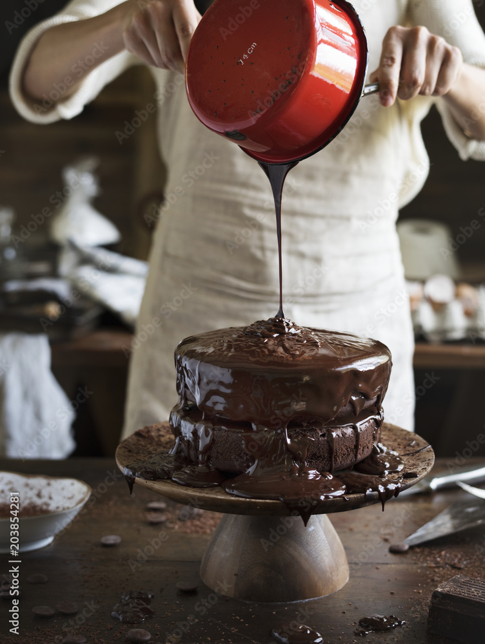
Which is more close to camera, the bottom cake layer at (269,442) or the spot at (260,259)?
[A] the spot at (260,259)
[B] the bottom cake layer at (269,442)
B
Camera-to-spot at (375,369) range?
[A] 96.8 cm
[B] 206.9 cm
A
Distance of the wooden cake stand at (271,529) from the lens?
[A] 45.8 cm
[B] 31.5 cm
[C] 96.8 cm
[D] 66.6 cm
C
Where along the depth axis is the chocolate layer cake at (278,397), counting from the camera?
[A] 92.2 cm
[B] 196.0 cm
A
